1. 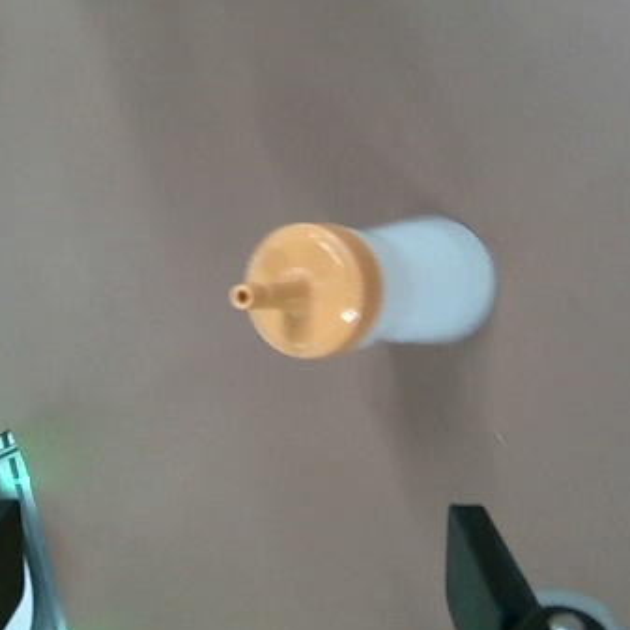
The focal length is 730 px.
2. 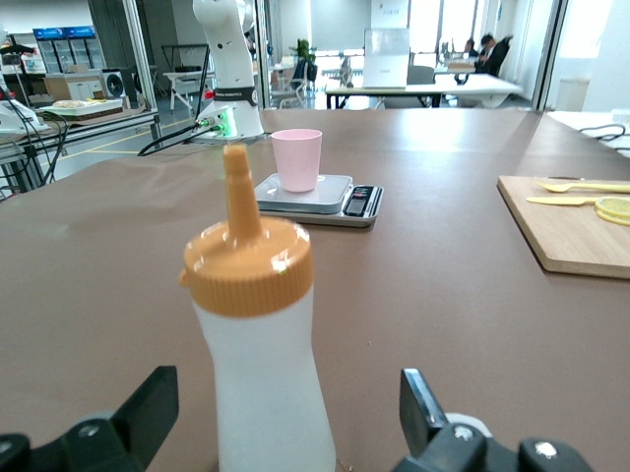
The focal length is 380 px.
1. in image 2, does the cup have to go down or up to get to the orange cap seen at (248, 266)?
down
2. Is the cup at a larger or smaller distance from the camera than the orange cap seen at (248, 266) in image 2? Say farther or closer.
farther
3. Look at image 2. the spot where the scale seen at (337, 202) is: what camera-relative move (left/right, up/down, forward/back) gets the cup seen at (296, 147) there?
right 2 in; down 3 in; forward 0 in
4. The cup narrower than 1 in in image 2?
nope
